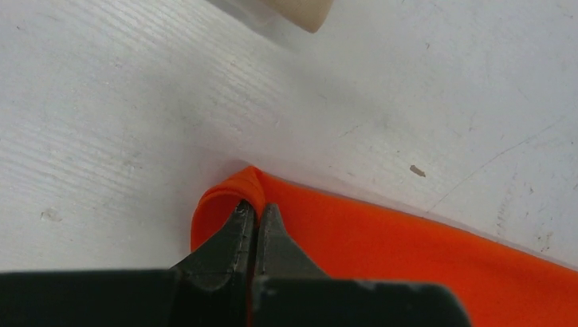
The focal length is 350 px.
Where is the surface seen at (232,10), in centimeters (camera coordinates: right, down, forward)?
(-2.6, -6.9, 15.7)

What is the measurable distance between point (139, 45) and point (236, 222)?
0.308 feet

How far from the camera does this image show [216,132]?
6.61 inches

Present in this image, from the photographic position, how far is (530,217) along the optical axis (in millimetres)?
241

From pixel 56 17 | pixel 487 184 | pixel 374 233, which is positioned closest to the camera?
pixel 56 17

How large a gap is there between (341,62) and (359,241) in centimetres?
10.0

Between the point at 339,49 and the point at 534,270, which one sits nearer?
the point at 339,49

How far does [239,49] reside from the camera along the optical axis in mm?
162

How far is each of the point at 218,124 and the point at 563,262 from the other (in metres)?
0.273

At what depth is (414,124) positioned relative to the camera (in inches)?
7.78

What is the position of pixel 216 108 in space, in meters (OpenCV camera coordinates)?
(-0.035, -0.027, 0.165)

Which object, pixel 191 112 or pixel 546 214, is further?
pixel 546 214

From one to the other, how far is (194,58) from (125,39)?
0.030 metres

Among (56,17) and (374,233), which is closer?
(56,17)

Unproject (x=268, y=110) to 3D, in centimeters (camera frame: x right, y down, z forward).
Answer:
(-1.0, -2.6, 17.2)

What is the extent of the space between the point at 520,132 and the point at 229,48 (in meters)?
0.186

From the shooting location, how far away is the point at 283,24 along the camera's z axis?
6.47 inches

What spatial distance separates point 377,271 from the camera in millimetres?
212

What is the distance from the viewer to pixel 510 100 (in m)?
0.212

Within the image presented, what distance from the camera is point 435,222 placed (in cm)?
21.6

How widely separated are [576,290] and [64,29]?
14.46 inches

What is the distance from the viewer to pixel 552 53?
0.212 metres

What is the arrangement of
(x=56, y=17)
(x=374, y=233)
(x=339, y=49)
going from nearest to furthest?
(x=56, y=17)
(x=339, y=49)
(x=374, y=233)
